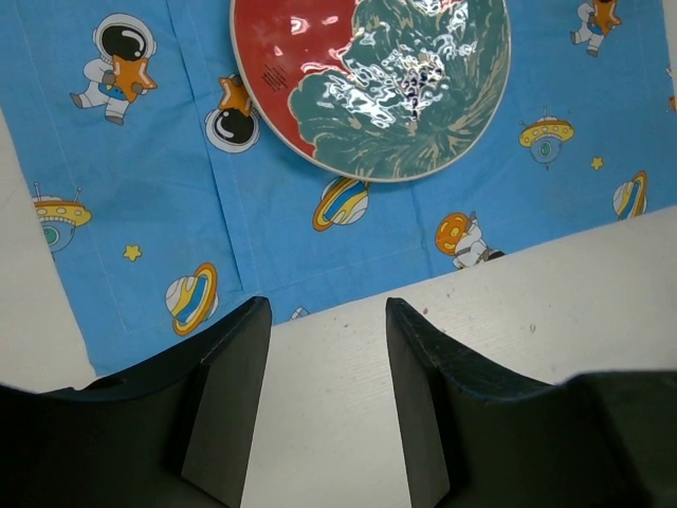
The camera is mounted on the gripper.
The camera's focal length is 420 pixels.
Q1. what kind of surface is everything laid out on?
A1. it's a plain white surface, like a tabletop, with a blue space-themed cloth spread over part of it.

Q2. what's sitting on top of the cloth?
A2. a shiny red and green plate

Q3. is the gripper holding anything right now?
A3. no, it's empty

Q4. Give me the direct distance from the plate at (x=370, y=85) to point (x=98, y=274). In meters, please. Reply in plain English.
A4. It comes to 0.249 m.

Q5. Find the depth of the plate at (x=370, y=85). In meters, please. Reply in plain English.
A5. I'd say 0.322 m.

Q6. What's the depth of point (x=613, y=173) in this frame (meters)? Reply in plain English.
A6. 0.383 m or so.

